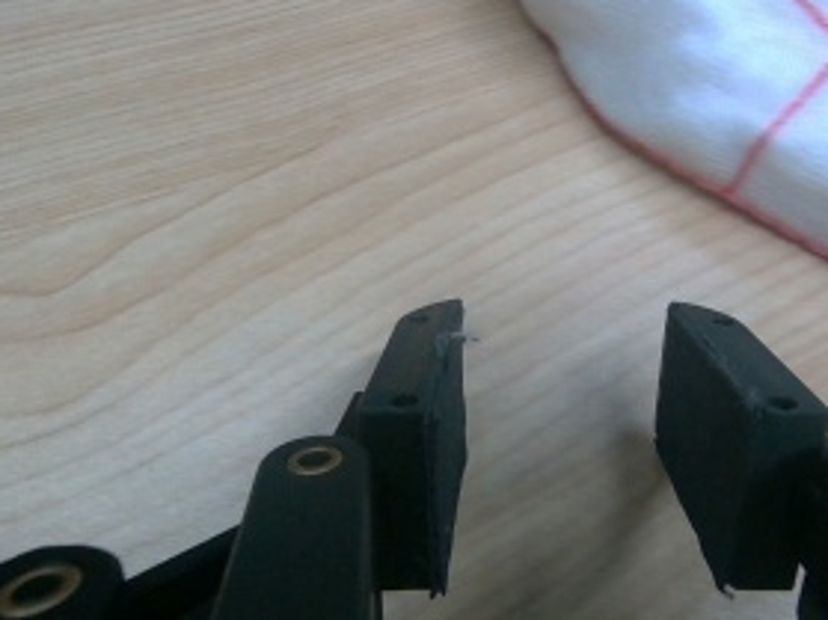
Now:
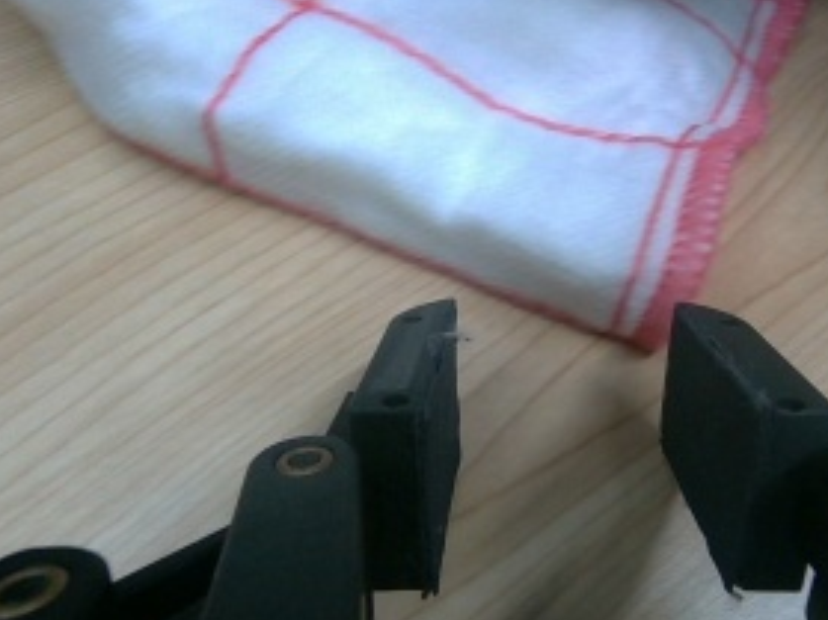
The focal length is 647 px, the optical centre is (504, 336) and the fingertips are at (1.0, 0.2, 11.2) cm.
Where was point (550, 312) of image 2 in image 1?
out of view
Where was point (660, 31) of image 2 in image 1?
out of view
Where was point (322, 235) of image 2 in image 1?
[814, 264]
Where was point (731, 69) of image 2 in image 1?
out of view
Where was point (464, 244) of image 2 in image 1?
out of view
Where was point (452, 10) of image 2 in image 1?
out of view
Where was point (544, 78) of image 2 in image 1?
out of view
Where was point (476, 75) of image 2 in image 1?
out of view
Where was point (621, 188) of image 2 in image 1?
out of view
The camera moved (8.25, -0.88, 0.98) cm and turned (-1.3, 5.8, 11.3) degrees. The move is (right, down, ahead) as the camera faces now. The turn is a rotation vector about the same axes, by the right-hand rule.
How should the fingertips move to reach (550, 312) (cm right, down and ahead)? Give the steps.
In image 1: out of view, so can't triangulate
Depth by eye ≈ 12.0 cm
Right of the camera = (x - centre x) × depth / focal length = (550 - 504) × 12.0 / 647 = 0.9 cm
Down from the camera = (y - centre y) × depth / focal length = (312 - 336) × 12.0 / 647 = -0.4 cm
Offset = (right, down, depth) - fingertips = (0.9, -0.4, 12.0) - (1.0, 0.2, 11.2) = (-0.1, -0.6, 0.8) cm
Between the fingers? maybe
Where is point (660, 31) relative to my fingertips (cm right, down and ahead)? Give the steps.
In image 1: out of view, so can't triangulate
Depth by eye ≈ 13.7 cm
Right of the camera = (x - centre x) × depth / focal length = (660 - 504) × 13.7 / 647 = 3.3 cm
Down from the camera = (y - centre y) × depth / focal length = (31 - 336) × 13.7 / 647 = -6.5 cm
Offset = (right, down, depth) - fingertips = (3.3, -6.5, 13.7) - (1.0, 0.2, 11.2) = (2.3, -6.7, 2.5) cm
Between the fingers? no
